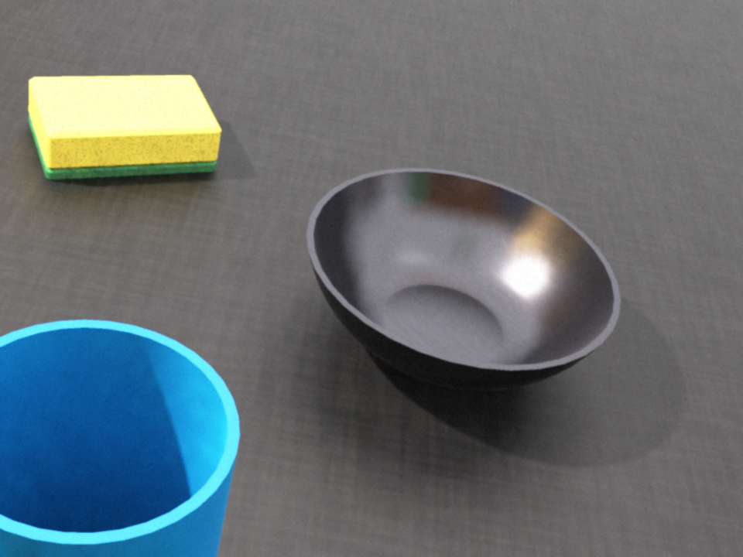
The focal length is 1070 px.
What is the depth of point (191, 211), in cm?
53.7
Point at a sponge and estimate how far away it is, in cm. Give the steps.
Pixel: (121, 126)
Edges: (31, 129), (218, 125)
Apparent span = √((218 - 31)² + (129 - 125)²) = 187 px
Physical span ≈ 9.6 cm
Distance = focal length · physical span / apparent span = 1070 · 9.6 / 187 = 54.9 cm
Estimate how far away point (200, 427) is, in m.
0.30
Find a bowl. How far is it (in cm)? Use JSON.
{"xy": [460, 278], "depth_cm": 53.2}
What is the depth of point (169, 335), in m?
0.46
